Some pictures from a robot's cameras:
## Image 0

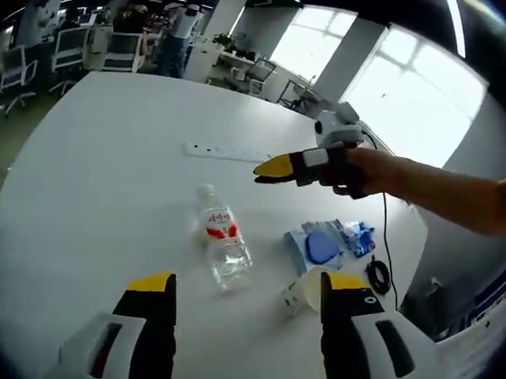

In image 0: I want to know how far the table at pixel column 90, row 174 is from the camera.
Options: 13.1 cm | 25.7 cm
25.7 cm
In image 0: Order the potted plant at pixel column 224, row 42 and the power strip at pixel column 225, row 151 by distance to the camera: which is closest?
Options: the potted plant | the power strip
the power strip
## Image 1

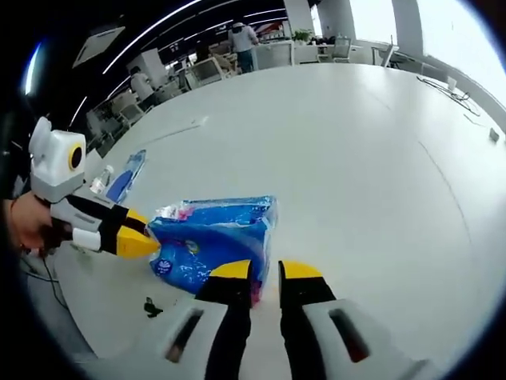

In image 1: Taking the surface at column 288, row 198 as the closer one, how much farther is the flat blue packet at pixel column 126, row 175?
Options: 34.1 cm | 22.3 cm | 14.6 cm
14.6 cm
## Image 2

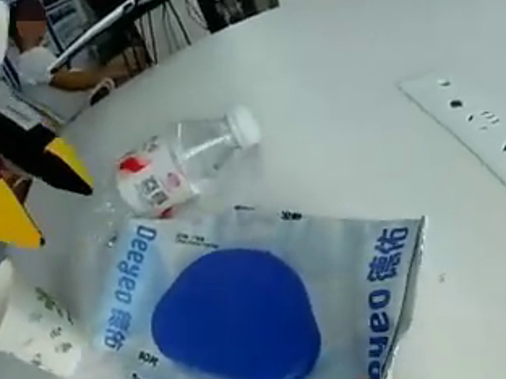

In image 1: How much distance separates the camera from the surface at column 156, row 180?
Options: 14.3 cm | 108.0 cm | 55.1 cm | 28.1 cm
28.1 cm
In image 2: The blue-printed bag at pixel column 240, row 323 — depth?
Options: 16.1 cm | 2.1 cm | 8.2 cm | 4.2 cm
16.1 cm
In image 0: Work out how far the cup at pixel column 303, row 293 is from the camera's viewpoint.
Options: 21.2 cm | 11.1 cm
21.2 cm
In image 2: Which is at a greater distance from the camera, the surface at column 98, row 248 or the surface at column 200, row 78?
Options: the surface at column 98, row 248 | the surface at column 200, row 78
the surface at column 200, row 78
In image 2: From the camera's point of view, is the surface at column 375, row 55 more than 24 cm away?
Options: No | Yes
Yes
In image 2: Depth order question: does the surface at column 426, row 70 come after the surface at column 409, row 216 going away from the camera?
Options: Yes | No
Yes
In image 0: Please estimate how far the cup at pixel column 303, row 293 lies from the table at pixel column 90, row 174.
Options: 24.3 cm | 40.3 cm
40.3 cm
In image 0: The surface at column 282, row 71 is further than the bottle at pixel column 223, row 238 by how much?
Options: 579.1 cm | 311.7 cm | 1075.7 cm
311.7 cm
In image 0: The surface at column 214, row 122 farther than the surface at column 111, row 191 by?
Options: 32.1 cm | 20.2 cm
32.1 cm
